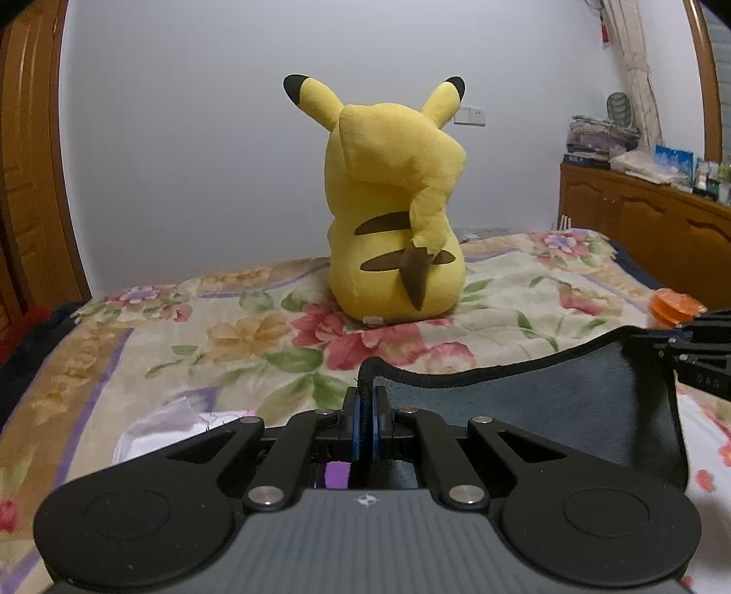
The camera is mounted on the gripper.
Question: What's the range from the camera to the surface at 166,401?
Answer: 15.1 inches.

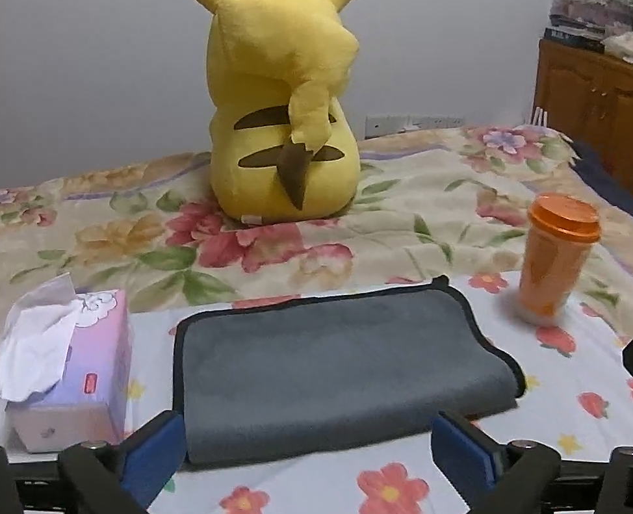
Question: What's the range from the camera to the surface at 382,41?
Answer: 63.2 inches.

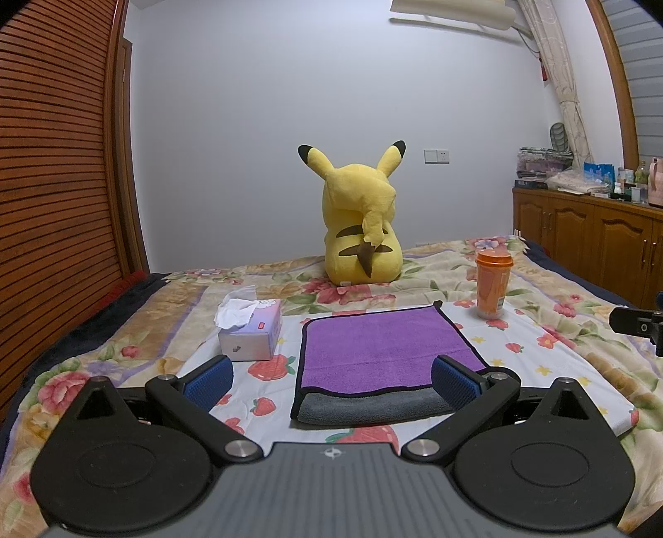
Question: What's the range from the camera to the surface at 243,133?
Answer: 63.4 inches.

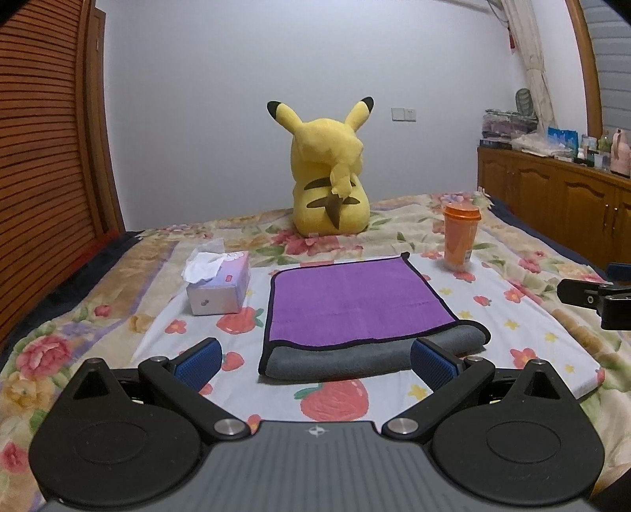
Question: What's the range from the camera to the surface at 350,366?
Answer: 13.2 inches.

